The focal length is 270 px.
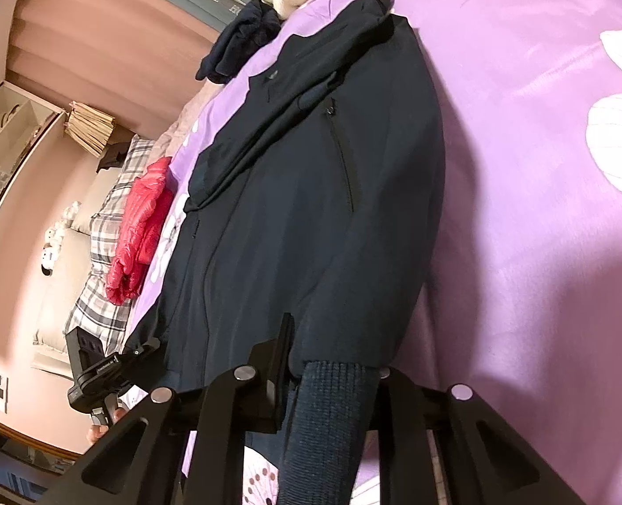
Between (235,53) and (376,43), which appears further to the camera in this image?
(235,53)

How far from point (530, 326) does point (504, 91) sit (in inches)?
5.41

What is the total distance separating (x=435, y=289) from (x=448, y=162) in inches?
2.90

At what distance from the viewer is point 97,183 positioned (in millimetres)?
1265

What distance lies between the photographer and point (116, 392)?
280 mm

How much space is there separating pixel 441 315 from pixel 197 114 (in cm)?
126.0

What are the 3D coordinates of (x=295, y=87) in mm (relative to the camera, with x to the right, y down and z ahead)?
(-19, -203, 290)

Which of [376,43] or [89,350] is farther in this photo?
[89,350]

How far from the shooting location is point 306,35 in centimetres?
47.9

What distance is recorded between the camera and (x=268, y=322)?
183mm

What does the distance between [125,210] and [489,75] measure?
112.1cm

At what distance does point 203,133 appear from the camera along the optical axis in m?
0.744

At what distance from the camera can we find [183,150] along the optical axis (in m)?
0.825

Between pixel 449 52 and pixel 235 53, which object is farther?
pixel 235 53

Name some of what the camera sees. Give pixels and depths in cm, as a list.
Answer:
- red puffer jacket [143, 225]: 79.8 cm
- ribbed cuff [328, 405]: 6.1 cm
- plaid pillow [103, 246]: 94.5 cm

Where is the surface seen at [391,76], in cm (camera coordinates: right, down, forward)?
(6.7, -14.7, 18.6)

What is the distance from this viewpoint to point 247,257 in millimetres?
236

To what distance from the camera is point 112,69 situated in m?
1.018
